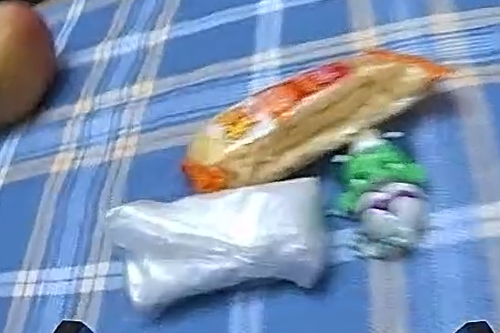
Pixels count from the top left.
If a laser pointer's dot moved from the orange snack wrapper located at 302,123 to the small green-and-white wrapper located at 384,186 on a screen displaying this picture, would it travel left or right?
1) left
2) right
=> 2)
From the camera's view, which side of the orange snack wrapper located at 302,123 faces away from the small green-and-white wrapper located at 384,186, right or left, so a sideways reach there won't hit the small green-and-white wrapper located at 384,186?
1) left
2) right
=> 1)
